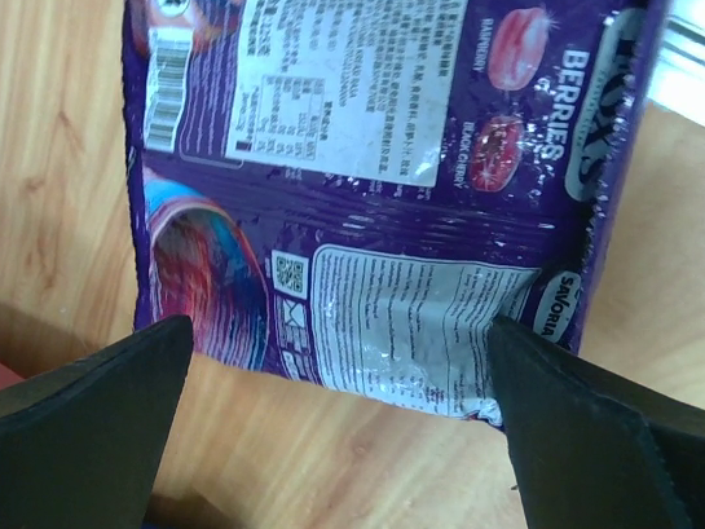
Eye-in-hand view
how far away is the purple berry packet at x=377, y=177 from pixel x=444, y=466
No need to be exact.
around 108mm
what is distance of the purple berry packet at x=377, y=177 to the camera
No need to be exact.
around 125mm
What distance is pixel x=661, y=96 from the camera at? No need to be exact.
around 123mm
Pixel x=444, y=466 and pixel x=554, y=153: which one is nearer to the camera?
pixel x=554, y=153
